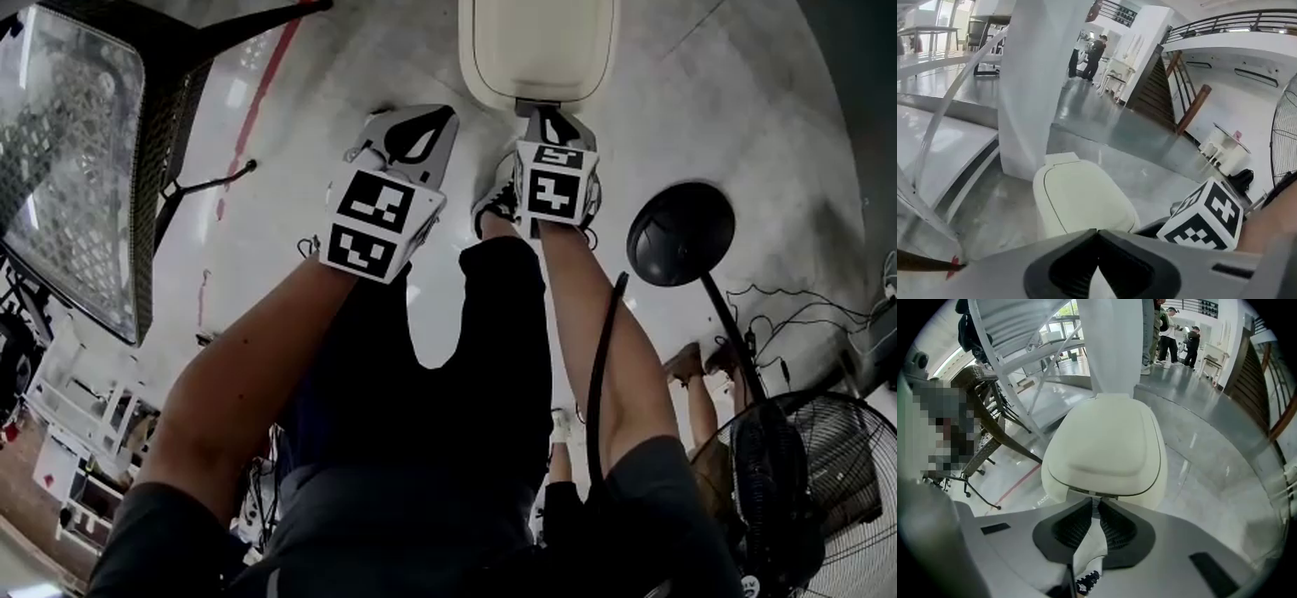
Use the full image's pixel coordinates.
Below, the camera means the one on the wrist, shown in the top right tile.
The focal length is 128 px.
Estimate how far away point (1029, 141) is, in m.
0.567
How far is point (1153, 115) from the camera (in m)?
2.598
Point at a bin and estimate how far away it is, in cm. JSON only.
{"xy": [1077, 200], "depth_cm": 29.1}
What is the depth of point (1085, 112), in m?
1.132
